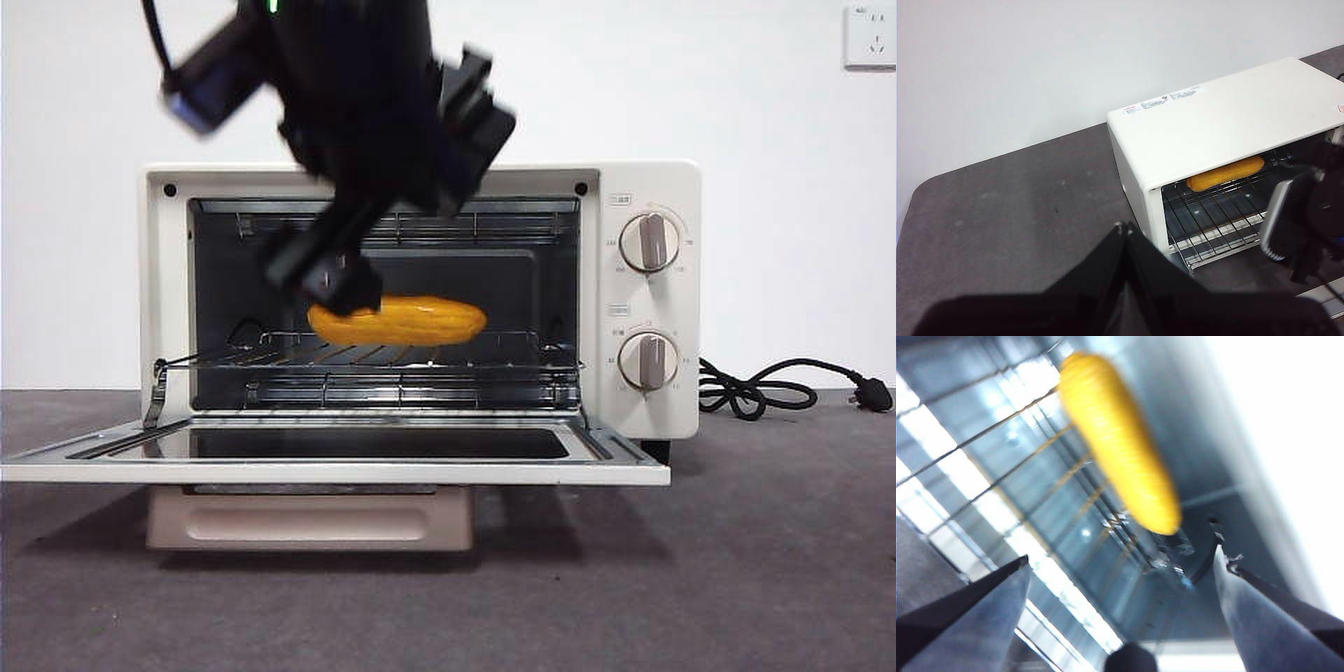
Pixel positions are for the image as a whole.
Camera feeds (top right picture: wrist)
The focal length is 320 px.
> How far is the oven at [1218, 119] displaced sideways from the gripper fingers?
13.5 centimeters to the right.
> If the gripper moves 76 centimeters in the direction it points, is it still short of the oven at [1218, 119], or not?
No.
